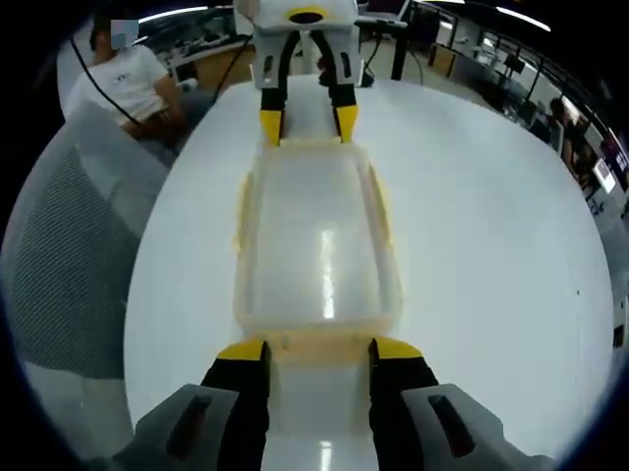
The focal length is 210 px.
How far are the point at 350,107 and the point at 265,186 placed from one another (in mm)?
111

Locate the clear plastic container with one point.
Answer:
[316, 240]

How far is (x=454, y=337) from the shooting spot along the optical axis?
0.394ft

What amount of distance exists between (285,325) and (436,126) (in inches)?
13.06

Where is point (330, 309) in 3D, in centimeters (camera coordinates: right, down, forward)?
(0.8, 4.4, 13.2)

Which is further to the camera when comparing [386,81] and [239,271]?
[386,81]

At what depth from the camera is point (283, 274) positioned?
144 mm

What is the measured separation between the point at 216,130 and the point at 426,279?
303mm

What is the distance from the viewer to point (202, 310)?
131mm

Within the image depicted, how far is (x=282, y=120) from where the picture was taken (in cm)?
18.1

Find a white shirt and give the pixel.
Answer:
(128, 78)

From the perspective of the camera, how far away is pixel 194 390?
0.052 m

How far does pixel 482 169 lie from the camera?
20.6 centimetres

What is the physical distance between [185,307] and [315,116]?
10.31 inches

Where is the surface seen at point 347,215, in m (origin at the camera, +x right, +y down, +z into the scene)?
(0.024, -0.022, 0.165)

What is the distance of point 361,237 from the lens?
0.156 metres

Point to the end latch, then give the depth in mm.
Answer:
(319,343), 113 mm

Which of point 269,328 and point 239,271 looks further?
point 239,271

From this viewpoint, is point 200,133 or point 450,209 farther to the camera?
point 200,133

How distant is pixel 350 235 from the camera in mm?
157

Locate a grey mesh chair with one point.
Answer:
(70, 255)
